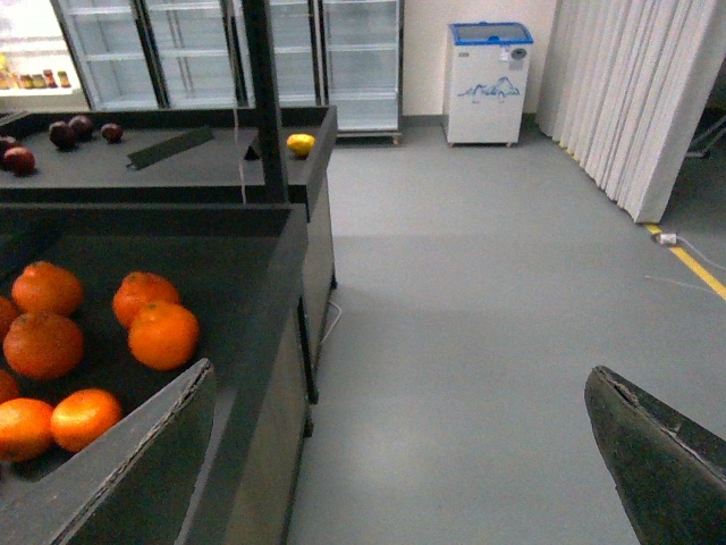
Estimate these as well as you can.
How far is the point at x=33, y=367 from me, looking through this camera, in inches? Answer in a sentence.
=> The distance between the camera and the point at x=33, y=367 comes out to 23.9 inches.
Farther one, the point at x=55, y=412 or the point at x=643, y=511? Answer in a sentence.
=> Depth comparison of the point at x=55, y=412 and the point at x=643, y=511: the farther is the point at x=55, y=412.
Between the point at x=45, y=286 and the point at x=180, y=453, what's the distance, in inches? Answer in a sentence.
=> The Euclidean distance from the point at x=45, y=286 to the point at x=180, y=453 measures 32.0 inches.
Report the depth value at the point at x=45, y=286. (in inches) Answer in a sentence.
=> Relative to the camera, the point at x=45, y=286 sits at a depth of 28.8 inches.
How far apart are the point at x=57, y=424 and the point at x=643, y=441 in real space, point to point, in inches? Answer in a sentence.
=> The point at x=57, y=424 and the point at x=643, y=441 are 24.1 inches apart.
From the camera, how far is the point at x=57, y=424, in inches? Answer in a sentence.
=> The camera is separated from the point at x=57, y=424 by 20.4 inches.
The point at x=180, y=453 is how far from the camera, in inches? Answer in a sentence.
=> Along the camera's viewing axis, the point at x=180, y=453 is 3.3 inches out.
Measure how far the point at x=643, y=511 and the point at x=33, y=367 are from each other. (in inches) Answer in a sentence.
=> The straight-line distance between the point at x=643, y=511 and the point at x=33, y=367 is 28.7 inches.
